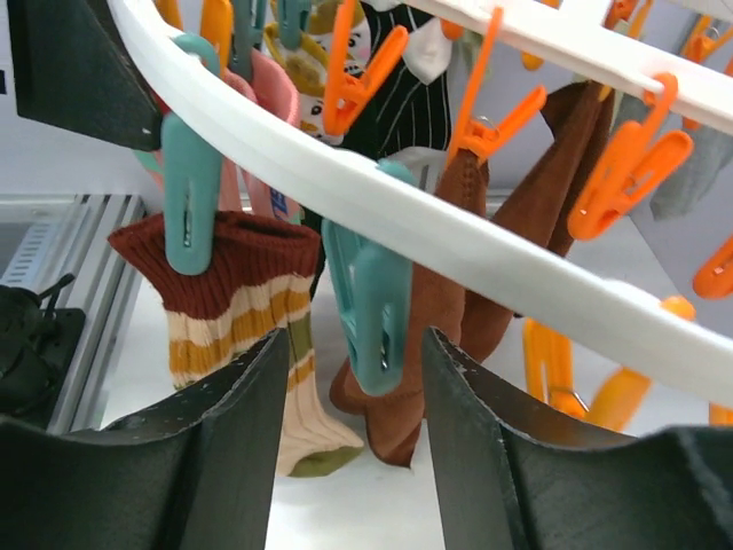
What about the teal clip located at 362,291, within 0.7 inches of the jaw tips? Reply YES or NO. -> NO
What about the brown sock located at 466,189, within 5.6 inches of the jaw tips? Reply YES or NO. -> YES
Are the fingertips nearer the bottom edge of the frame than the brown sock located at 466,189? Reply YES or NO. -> YES
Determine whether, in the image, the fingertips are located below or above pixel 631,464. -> above
